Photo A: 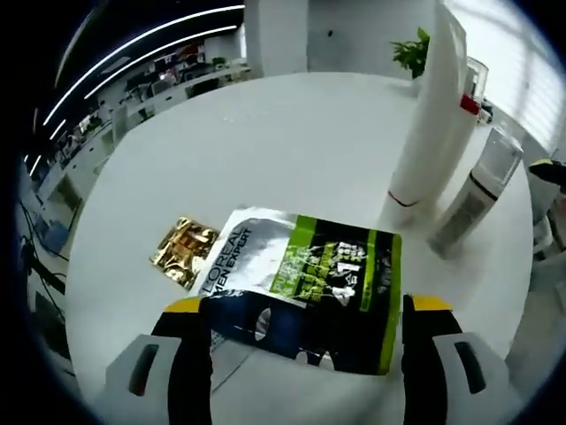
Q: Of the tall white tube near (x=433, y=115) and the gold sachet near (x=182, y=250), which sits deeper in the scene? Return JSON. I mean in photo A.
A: {"answer": "gold sachet"}
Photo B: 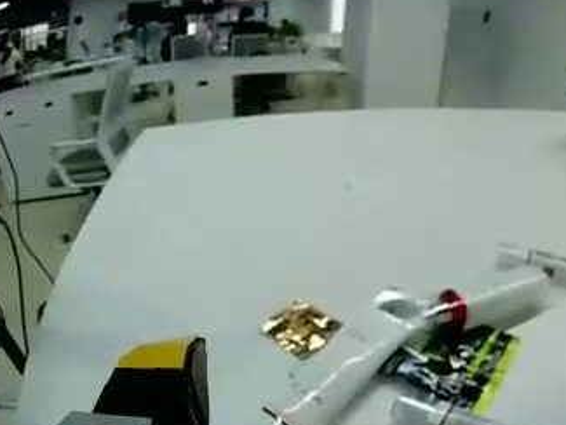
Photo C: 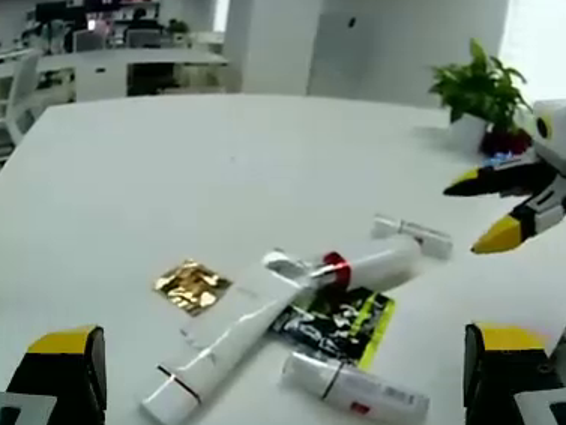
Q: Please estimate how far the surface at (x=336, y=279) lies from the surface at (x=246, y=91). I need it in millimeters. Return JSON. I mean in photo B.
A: {"answer_mm": 3112}
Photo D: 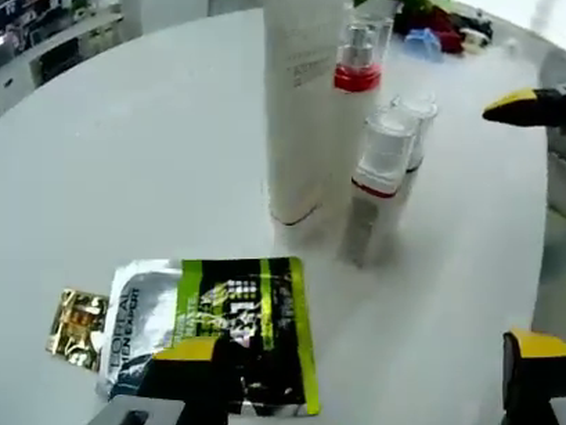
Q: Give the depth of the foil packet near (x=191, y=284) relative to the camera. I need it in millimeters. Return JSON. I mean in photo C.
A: {"answer_mm": 319}
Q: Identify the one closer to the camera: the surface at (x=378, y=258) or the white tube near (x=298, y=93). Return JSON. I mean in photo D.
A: {"answer": "white tube near (x=298, y=93)"}
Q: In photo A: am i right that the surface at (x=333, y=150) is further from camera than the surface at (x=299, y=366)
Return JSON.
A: {"answer": true}
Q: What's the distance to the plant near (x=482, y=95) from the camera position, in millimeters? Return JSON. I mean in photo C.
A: {"answer_mm": 800}
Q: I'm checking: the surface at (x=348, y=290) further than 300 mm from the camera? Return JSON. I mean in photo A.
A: {"answer": false}
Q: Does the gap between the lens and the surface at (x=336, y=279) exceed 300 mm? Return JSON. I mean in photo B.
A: {"answer": true}
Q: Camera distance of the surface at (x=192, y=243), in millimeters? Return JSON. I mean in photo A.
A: {"answer_mm": 156}
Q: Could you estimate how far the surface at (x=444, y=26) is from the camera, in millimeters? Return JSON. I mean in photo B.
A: {"answer_mm": 2518}
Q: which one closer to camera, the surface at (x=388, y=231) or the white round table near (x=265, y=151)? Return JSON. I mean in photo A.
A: {"answer": "surface at (x=388, y=231)"}
